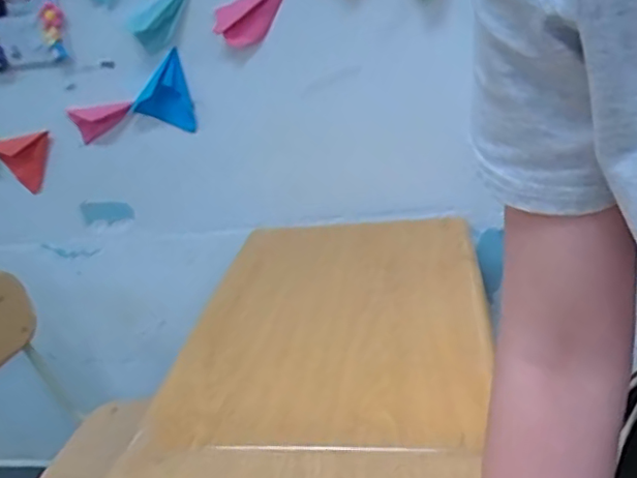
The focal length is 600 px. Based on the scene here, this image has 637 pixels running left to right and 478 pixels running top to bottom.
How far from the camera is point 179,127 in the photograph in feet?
4.193

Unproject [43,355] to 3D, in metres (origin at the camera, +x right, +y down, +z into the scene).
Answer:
(-0.611, 0.259, 1.329)

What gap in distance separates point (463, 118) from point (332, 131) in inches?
10.30

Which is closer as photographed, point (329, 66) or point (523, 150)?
point (523, 150)

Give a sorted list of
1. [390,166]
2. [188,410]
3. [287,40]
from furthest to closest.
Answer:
[390,166], [287,40], [188,410]

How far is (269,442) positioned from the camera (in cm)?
63.9

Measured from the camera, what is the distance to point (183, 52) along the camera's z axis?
3.767ft

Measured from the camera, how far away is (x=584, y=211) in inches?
10.40

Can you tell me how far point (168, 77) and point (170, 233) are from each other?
381mm

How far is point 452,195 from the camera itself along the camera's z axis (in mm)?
1209

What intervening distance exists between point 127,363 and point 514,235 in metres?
1.338

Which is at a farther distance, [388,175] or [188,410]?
[388,175]

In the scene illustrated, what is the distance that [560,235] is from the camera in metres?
0.277

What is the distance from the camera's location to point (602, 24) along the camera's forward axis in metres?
0.208

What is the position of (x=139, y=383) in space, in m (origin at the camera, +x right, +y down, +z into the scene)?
(-0.444, 0.357, 1.478)

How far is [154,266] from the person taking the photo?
4.674 ft

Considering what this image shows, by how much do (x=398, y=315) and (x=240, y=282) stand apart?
0.288 m

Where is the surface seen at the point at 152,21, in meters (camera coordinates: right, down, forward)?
(-0.317, -0.416, 1.140)

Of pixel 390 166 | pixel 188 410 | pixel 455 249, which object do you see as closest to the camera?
pixel 188 410

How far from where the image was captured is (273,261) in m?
1.052

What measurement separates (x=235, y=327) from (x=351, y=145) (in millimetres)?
530

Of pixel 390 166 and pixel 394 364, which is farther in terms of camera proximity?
pixel 390 166

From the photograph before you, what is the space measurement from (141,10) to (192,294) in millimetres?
684
